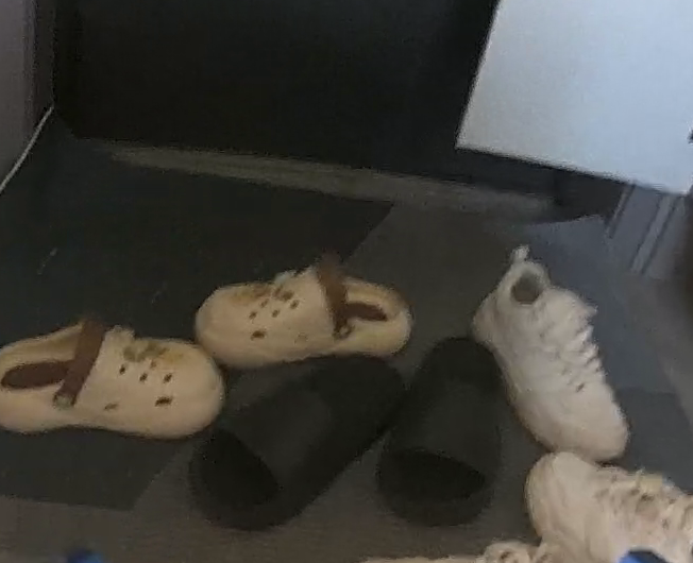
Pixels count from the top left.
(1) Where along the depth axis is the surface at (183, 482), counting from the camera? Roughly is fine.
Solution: 77 cm
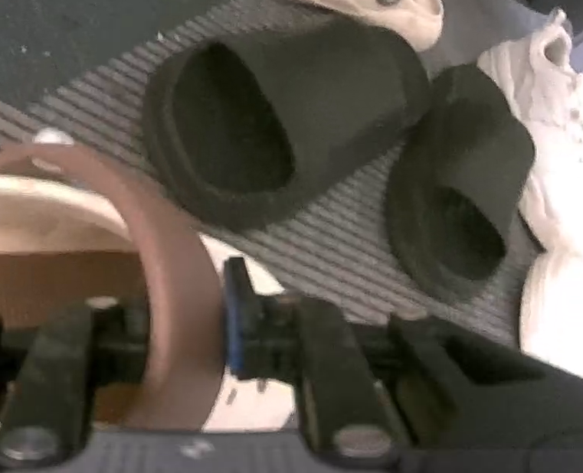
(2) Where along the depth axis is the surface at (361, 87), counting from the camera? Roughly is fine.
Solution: 35 cm
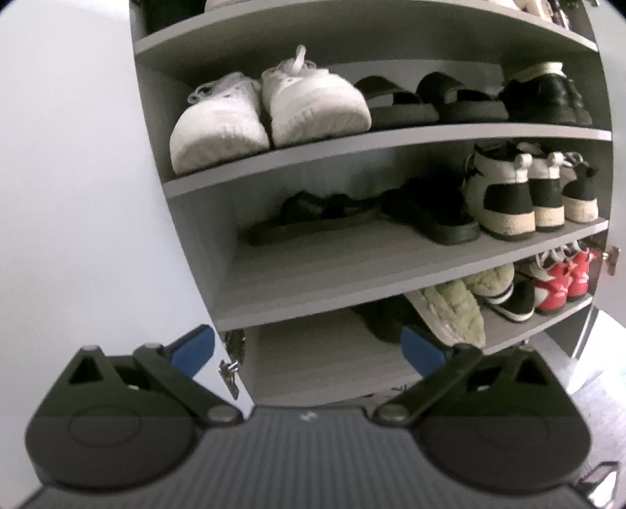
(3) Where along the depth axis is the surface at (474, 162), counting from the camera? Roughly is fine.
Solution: 40 cm
